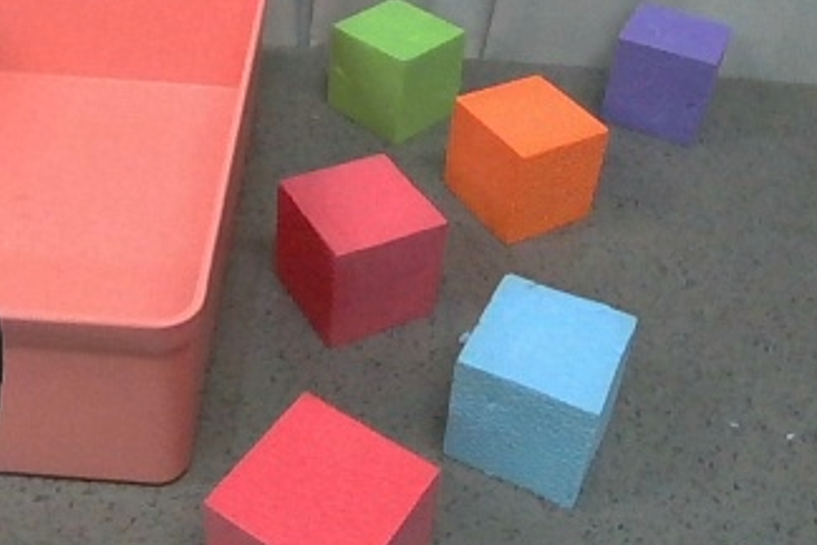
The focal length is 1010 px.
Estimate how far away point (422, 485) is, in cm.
34.5
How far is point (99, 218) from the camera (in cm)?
54.6
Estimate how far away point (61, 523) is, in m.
0.390
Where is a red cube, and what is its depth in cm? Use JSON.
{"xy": [318, 521], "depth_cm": 33.2}
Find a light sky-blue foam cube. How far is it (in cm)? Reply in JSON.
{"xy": [538, 374], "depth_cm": 39.1}
